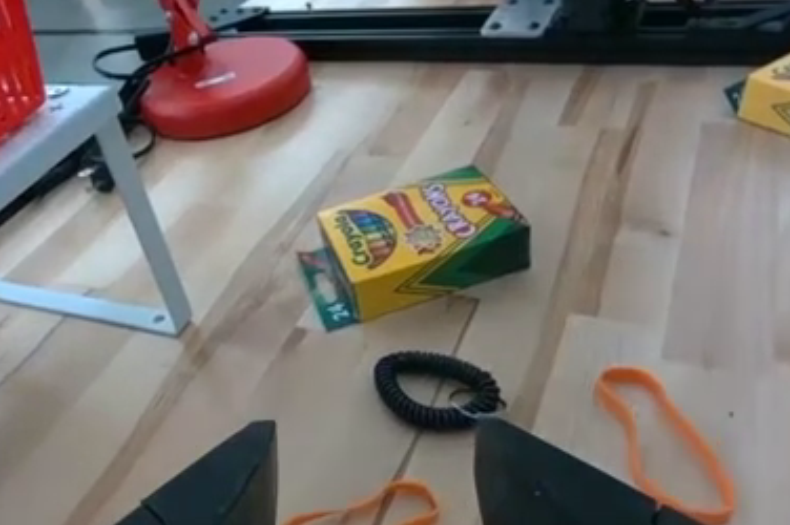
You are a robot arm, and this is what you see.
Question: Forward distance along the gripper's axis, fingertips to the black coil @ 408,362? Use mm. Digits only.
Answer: 199

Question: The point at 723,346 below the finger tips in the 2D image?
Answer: no

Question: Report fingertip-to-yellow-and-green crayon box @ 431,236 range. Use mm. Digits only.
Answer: 256

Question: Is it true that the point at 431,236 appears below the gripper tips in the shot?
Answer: no

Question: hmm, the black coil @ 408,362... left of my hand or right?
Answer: right

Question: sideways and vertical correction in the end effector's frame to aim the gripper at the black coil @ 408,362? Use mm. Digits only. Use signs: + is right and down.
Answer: (31, 70)

